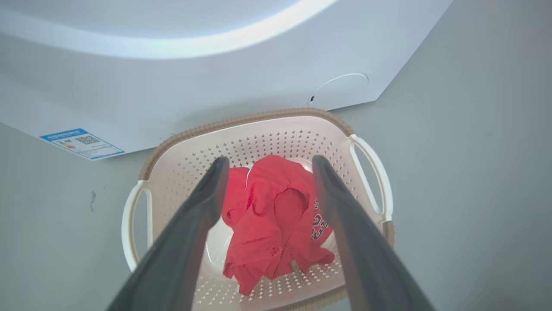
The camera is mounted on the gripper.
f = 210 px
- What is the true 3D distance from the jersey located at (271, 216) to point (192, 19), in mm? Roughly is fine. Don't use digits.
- Two hundred forty-seven millimetres.
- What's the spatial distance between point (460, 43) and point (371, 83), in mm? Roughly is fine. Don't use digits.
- Four hundred forty-eight millimetres.
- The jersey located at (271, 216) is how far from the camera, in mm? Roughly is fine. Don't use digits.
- Two hundred seventy millimetres.
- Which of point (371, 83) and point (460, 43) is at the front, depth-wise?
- Point (371, 83).
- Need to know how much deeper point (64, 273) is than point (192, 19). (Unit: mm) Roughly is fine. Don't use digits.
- One hundred forty-one millimetres.
